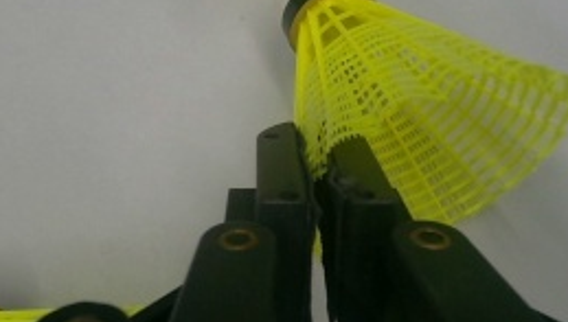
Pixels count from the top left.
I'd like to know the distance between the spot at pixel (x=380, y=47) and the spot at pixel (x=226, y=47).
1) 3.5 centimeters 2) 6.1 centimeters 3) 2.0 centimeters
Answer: 2) 6.1 centimeters
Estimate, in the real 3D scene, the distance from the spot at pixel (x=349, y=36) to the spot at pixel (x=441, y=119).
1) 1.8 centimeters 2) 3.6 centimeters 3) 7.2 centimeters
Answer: 2) 3.6 centimeters
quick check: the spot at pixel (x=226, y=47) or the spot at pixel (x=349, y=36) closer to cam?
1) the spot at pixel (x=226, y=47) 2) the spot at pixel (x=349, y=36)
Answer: 2) the spot at pixel (x=349, y=36)
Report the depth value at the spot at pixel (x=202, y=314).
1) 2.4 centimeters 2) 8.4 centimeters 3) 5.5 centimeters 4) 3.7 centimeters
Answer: 3) 5.5 centimeters
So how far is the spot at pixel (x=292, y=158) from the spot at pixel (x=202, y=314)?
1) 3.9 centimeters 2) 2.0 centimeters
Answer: 1) 3.9 centimeters
